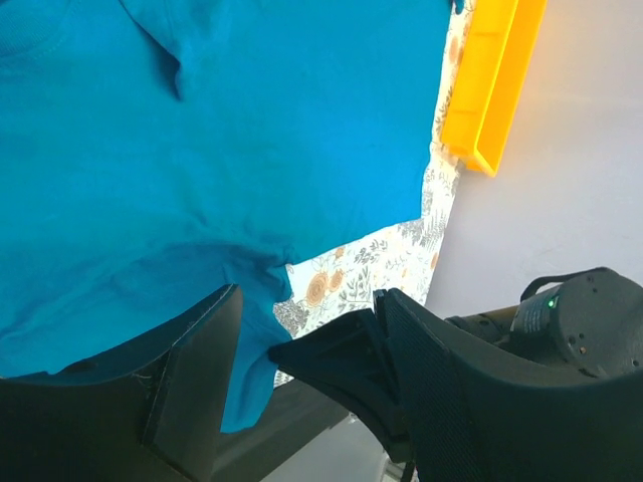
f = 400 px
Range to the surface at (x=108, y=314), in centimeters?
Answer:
23.3 cm
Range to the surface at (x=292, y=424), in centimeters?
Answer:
48.4 cm
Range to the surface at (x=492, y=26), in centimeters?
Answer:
60.3 cm
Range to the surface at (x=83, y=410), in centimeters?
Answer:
5.0 cm
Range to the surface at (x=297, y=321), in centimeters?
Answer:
42.6 cm
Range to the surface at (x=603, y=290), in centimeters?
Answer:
20.0 cm
